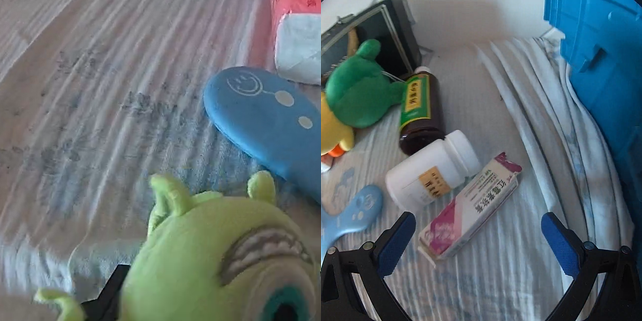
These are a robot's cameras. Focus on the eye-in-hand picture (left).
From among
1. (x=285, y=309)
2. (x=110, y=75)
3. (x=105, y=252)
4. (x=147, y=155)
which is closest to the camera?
(x=285, y=309)

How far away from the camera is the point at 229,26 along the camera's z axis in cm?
20.5

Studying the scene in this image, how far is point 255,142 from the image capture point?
0.135 metres

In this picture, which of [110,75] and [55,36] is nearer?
[110,75]

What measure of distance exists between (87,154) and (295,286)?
0.388 ft

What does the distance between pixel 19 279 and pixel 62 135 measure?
0.254ft

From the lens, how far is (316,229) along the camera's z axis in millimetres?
127

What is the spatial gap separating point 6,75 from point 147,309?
19.3 cm

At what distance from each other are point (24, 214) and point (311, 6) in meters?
0.169

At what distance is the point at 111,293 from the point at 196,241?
1.32 inches

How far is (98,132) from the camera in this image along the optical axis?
0.554 feet

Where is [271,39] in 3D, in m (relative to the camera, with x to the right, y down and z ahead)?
(0.069, -0.081, 0.194)

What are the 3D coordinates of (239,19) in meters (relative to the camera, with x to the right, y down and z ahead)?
(0.051, -0.100, 0.209)

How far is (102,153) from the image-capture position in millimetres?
162

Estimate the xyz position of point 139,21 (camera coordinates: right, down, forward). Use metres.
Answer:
(-0.018, -0.100, 0.219)

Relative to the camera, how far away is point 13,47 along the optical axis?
225mm

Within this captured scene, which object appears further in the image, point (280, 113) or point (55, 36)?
point (55, 36)

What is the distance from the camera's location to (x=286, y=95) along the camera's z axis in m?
0.148

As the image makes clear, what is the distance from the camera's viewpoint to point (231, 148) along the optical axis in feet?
0.505

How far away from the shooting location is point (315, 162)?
0.131 meters

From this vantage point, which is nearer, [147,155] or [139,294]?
[139,294]

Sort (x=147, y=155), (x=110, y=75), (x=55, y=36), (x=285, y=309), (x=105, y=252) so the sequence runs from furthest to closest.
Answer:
(x=55, y=36), (x=110, y=75), (x=147, y=155), (x=105, y=252), (x=285, y=309)

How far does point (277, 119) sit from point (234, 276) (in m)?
0.090
